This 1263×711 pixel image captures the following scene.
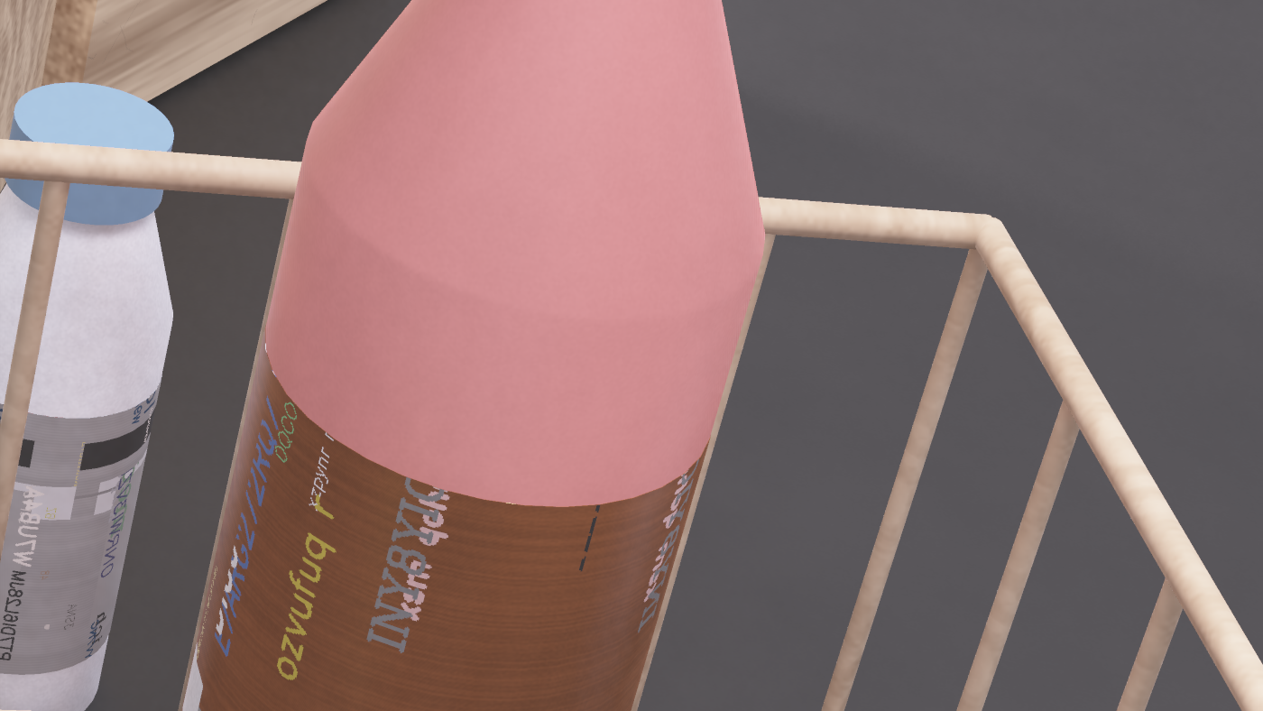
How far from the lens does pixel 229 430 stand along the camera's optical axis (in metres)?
0.913

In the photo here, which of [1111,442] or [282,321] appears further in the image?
[1111,442]

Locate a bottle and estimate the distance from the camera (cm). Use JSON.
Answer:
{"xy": [78, 397], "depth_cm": 76.3}

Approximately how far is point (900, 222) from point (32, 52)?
0.283 meters

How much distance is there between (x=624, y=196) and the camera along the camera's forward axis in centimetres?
62.2

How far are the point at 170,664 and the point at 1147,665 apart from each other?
0.229 metres

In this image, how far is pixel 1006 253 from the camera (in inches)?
30.14

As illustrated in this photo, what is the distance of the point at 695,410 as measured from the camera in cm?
65.1

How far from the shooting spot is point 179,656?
0.838m

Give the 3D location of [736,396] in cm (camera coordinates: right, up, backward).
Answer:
(2.5, -1.0, -97.6)

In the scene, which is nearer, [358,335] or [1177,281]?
[358,335]

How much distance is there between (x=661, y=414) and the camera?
0.643 metres

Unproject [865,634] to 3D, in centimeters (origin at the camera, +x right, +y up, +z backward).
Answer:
(4.8, -5.7, -82.5)

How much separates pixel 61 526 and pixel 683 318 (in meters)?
0.191

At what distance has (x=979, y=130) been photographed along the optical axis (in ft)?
3.693

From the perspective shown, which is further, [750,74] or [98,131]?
[750,74]

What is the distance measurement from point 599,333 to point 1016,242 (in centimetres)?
46.3

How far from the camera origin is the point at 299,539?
25.85 inches
